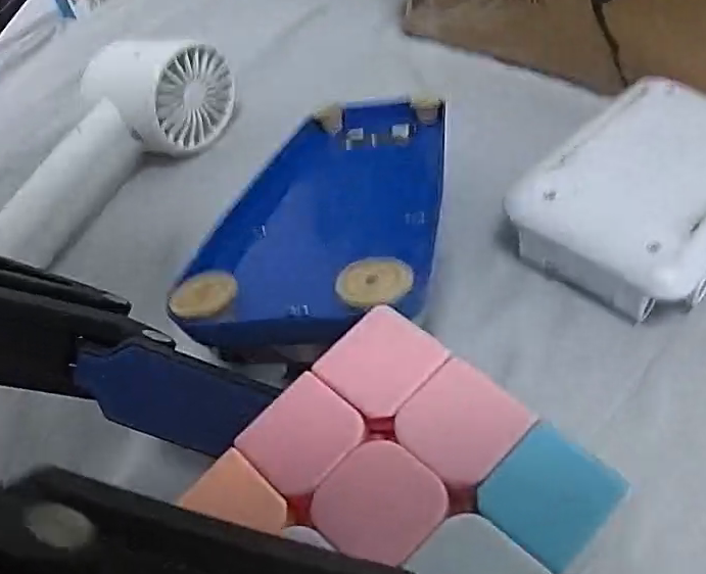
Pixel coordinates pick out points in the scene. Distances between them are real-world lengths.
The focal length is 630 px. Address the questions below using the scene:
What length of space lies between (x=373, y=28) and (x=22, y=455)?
0.285m

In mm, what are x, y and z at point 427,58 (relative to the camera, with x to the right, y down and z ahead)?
(36, -120, 311)

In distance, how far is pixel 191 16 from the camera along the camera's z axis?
0.430 m

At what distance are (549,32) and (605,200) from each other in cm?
11.7

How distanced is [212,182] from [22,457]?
142mm

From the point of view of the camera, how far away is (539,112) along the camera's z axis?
26.3cm

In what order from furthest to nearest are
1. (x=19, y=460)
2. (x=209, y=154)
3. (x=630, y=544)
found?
(x=209, y=154), (x=19, y=460), (x=630, y=544)

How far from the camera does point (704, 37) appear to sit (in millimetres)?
209

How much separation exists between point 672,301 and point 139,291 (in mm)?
196

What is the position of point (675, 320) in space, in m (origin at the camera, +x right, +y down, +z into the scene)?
(0.102, 0.007, 0.182)

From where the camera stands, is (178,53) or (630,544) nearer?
(630,544)

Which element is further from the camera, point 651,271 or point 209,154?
point 209,154

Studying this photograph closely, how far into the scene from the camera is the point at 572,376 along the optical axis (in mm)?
178

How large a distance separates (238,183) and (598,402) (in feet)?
0.581

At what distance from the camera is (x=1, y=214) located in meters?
0.268

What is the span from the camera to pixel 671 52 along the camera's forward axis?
0.225 m

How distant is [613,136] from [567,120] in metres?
0.048

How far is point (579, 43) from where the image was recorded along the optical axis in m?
0.258

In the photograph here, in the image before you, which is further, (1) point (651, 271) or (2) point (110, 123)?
(2) point (110, 123)

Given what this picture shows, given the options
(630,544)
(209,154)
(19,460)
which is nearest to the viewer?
(630,544)

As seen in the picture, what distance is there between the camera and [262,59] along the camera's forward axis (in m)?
0.349

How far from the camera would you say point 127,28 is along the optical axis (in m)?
0.458

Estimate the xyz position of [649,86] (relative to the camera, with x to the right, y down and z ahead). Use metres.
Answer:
(0.118, -0.088, 0.231)
